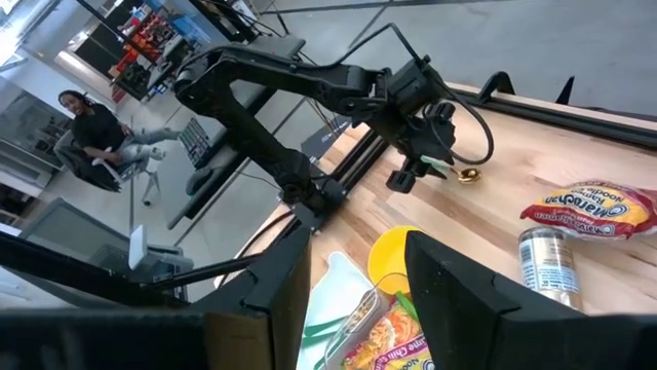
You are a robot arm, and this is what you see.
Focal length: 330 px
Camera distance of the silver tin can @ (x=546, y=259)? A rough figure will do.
41 cm
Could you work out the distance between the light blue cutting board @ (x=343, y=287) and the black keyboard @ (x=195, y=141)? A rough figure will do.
97 cm
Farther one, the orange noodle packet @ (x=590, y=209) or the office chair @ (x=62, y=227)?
the office chair
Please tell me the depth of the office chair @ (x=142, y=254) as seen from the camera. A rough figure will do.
157 cm
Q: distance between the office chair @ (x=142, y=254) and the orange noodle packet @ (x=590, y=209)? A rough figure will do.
171 cm
